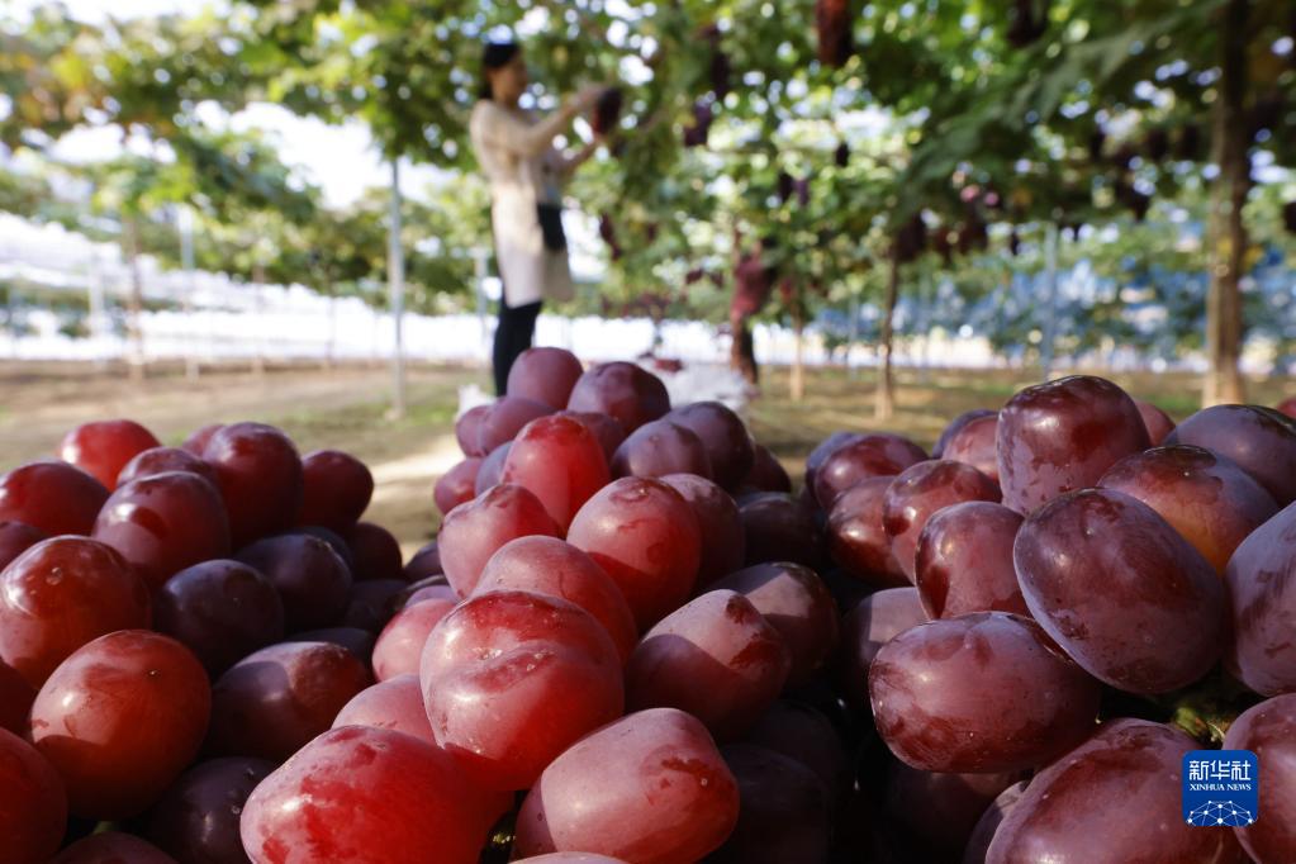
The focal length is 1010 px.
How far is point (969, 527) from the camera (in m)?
1.439
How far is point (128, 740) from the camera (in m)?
1.399
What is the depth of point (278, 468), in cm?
181.0
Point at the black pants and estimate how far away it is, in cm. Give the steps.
Location: (512, 338)
Endpoints: (495, 394), (523, 303)
Span in the image = sqrt((523 - 495)**2 + (394 - 303)**2) = 95 px
Real span ~ 40.1 cm
Depth = focal length * real span / span in the image = 1010 * 40.1 / 95 = 426.3 cm
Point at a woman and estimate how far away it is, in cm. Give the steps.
Location: (525, 195)
Endpoints: (502, 393), (517, 46)
Span in the image = sqrt((517 - 502)**2 + (393 - 46)**2) = 347 px
Real span ~ 148.7 cm
Depth = focal length * real span / span in the image = 1010 * 148.7 / 347 = 432.8 cm
